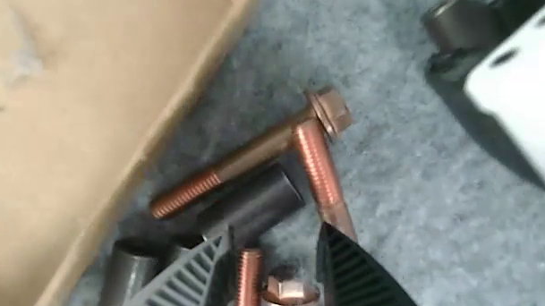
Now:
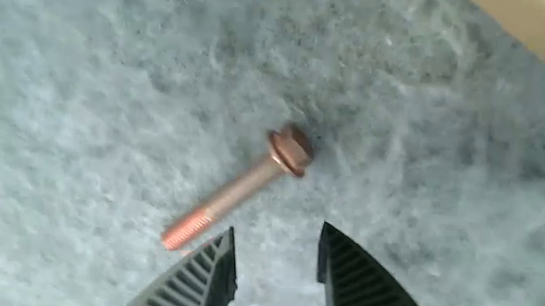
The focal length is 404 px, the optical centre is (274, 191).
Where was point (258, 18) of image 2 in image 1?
out of view
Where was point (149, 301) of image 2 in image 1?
on the gripper
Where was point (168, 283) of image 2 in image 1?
on the gripper
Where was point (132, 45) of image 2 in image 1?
out of view
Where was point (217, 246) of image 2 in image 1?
on the gripper
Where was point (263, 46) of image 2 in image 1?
out of view
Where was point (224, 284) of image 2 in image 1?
on the gripper
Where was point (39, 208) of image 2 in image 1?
out of view
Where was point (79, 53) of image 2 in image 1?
out of view
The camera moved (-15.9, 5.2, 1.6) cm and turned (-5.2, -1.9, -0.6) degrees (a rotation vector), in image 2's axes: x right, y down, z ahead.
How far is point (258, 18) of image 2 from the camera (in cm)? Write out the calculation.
Match in image 1: out of view, so can't triangulate
Estimated depth ≈ 14.0 cm
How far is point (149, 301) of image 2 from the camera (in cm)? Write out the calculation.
Match in image 1: it moves with the camera, so can't triangulate
Estimated depth ≈ 9.4 cm
